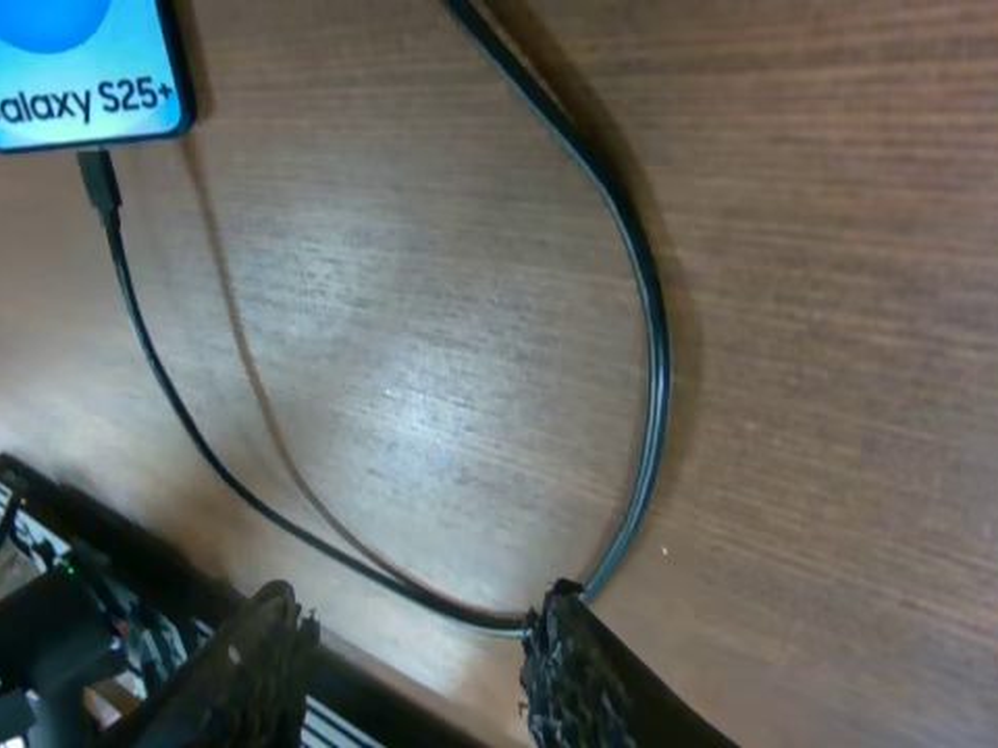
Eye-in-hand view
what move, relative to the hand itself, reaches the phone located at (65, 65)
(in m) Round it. left: 0.12, up: 0.07 and forward: 0.16
